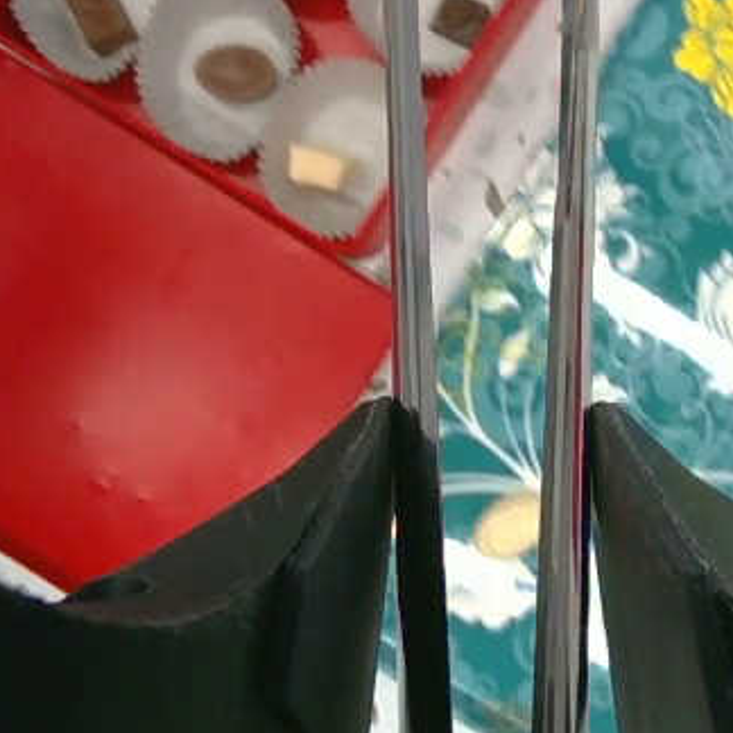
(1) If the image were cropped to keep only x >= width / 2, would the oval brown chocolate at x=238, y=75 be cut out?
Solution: Yes
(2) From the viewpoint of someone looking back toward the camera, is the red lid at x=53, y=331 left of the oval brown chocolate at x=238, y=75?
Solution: No
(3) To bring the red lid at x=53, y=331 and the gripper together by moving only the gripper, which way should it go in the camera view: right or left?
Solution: Left
